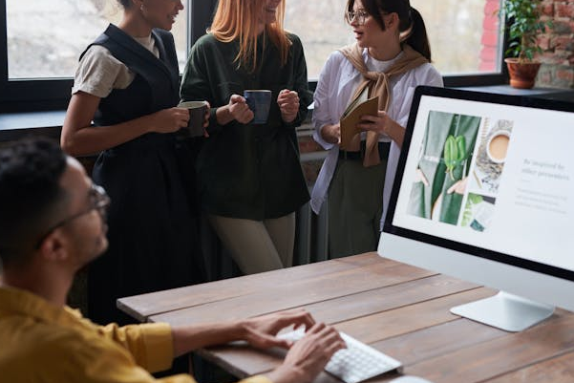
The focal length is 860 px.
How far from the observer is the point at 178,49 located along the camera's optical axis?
129 inches

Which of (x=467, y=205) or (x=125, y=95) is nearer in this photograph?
(x=467, y=205)

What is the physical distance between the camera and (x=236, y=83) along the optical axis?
2761 mm

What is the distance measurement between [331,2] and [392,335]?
85.6 inches

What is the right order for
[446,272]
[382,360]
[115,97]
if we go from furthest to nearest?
[115,97]
[446,272]
[382,360]

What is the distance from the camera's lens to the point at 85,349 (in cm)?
129

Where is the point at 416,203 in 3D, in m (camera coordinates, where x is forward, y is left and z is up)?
(2.00, -0.30, -0.03)

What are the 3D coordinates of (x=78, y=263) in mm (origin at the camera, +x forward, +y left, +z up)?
(1354, 324, -112)

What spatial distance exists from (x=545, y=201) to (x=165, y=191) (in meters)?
1.24

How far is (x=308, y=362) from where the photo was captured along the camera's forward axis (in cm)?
159

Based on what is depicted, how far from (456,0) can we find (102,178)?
2.32 meters

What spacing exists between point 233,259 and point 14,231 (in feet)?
5.72

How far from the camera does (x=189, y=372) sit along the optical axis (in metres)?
2.61

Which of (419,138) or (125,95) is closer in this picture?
(419,138)

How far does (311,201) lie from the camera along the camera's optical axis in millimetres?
3087

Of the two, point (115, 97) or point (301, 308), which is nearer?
point (301, 308)

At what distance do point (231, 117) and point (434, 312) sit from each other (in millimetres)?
1010

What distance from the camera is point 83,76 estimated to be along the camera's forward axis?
2.45 m

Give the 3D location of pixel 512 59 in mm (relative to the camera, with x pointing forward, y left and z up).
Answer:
(4353, -1144, 669)

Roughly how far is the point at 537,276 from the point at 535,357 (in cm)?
18

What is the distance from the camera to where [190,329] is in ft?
5.67

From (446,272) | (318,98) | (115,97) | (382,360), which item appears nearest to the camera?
(382,360)

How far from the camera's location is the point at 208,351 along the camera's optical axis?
1724 mm
